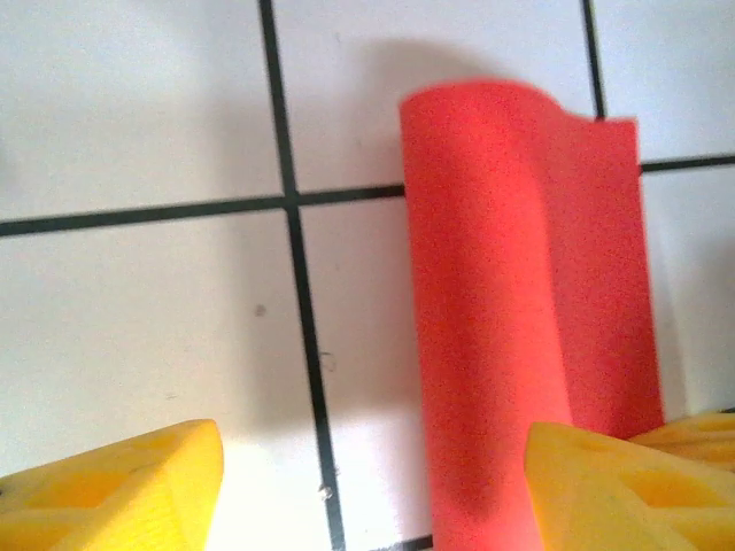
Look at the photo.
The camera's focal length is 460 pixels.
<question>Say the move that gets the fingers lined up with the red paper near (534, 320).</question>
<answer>Right: 1.6in, up: 0.5in</answer>
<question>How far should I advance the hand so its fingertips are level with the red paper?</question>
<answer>1.1in</answer>
